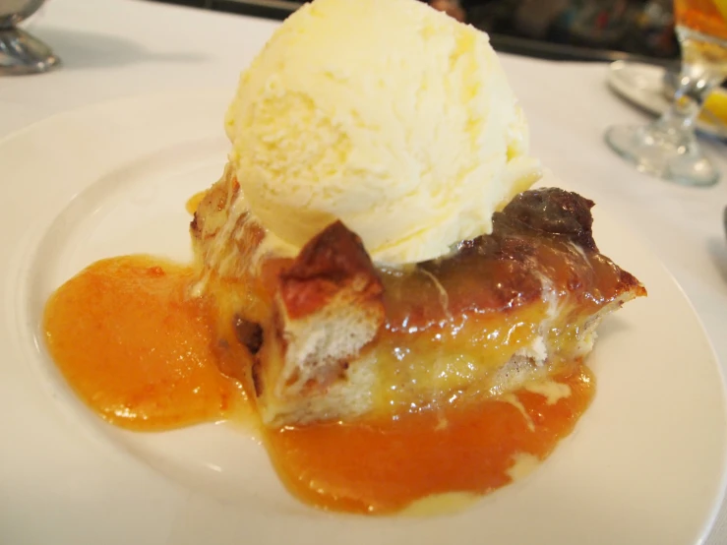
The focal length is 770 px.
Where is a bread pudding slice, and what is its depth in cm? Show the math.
Location: (404, 313)
Edge pixels: (219, 317), (644, 293)
Size in the image = sqrt((644 - 219)^2 + (317 - 293)^2) = 426 px
Physical size ≈ 9.5 cm
Depth = focal length * physical size / size in the image = 770 * 9.5 / 426 = 17.2 cm
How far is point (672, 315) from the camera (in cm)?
19.6
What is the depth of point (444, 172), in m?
0.164
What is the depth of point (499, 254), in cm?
17.8
